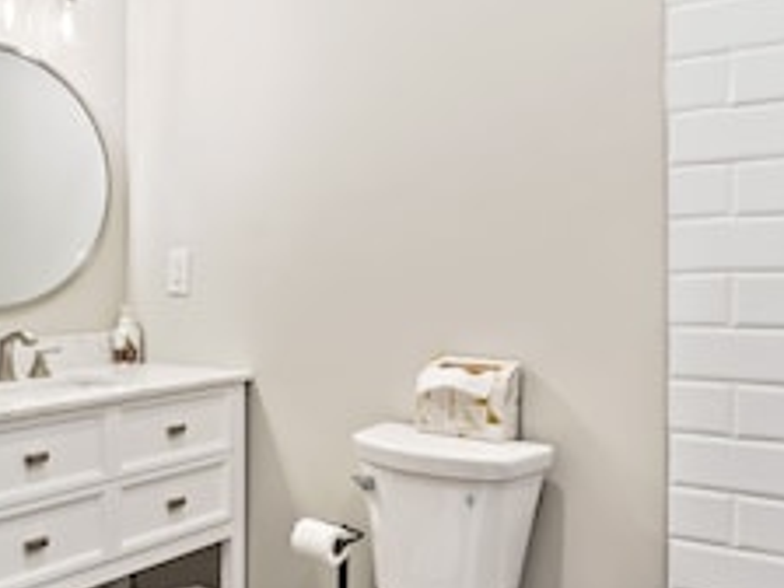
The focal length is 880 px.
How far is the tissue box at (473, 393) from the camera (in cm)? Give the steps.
Endpoints: (413, 396), (522, 396)
Real size ≈ 24.0 cm
Apparent size = 522 - 413 = 109 px
Depth = focal length * real size / apparent size = 880 * 24.0 / 109 = 193.8 cm
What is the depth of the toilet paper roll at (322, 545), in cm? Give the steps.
Endpoints: (291, 529), (353, 550)
Real size ≈ 15.2 cm
Apparent size = sqrt((353 - 291)^2 + (550 - 529)^2) = 65 px
Depth = focal length * real size / apparent size = 880 * 15.2 / 65 = 205.8 cm
